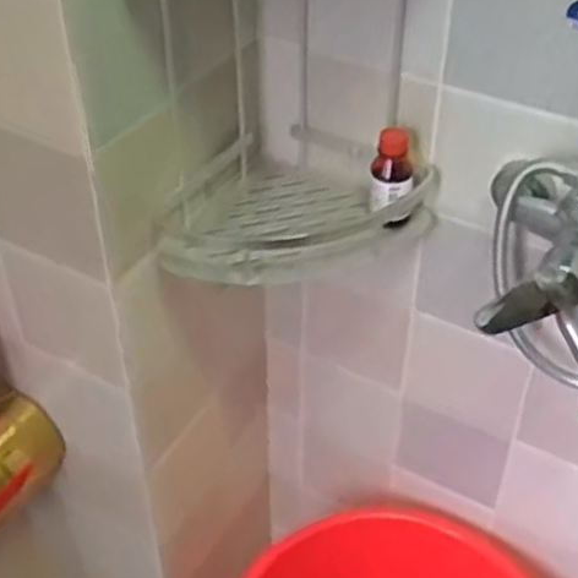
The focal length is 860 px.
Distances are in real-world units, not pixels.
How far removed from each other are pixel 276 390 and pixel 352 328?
201 millimetres

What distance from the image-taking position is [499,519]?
1179mm

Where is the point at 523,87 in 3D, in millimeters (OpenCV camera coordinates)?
(216, -185, 781)

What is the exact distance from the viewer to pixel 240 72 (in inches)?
34.29

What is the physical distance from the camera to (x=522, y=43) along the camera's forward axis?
75.6cm

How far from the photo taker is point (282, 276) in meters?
0.845

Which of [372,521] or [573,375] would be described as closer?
[573,375]

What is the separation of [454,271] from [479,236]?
2.47 inches

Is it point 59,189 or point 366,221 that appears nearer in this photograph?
point 59,189

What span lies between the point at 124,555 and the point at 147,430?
0.344 m

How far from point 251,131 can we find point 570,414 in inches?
19.04

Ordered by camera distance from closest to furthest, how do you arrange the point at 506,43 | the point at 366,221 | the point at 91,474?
the point at 506,43 < the point at 366,221 < the point at 91,474

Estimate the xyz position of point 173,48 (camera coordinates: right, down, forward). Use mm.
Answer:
(-103, -215, 762)

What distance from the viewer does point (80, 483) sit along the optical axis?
1146 mm

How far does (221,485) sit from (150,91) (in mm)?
637

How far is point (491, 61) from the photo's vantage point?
0.782 metres

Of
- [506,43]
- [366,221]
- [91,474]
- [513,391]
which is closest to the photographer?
[506,43]

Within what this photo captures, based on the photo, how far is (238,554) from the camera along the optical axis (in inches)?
51.97

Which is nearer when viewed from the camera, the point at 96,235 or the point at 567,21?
the point at 567,21

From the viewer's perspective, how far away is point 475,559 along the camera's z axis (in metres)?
1.195

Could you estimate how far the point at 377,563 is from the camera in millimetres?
1254

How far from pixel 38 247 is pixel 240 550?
2.188 ft

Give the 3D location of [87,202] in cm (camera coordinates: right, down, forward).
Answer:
(-17.9, -7.7, 76.9)
